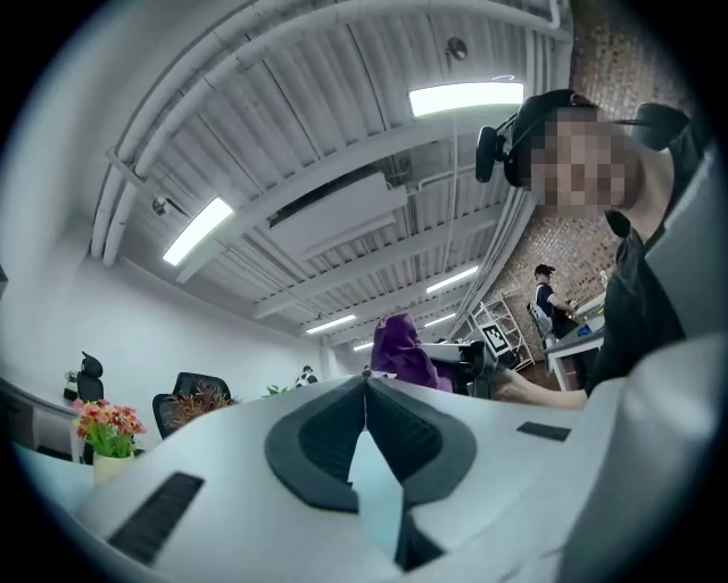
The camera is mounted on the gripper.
**Question:** whats closer to the camera the spot at 249,330 or the spot at 410,216
**Answer:** the spot at 410,216

**Question:** What's the spatial distance between the spot at 315,315 and the spot at 362,170 (cm)? No need to be exact.
**Answer:** 397 centimeters

**Question:** what is distance of the spot at 445,233 to the camera
Answer in cm. No need to be exact.
**Answer:** 290 centimeters

**Question:** Out of the spot at 299,304 and the spot at 362,170, which is closer in?
**Answer:** the spot at 362,170

**Question:** From where this photo was taken, how far away is the spot at 315,315 (cm)? No need to be exact.
**Answer:** 481 centimeters

**Question:** The spot at 471,193 is how far from the camera (cm)? No need to be exact.
**Answer:** 248 centimeters

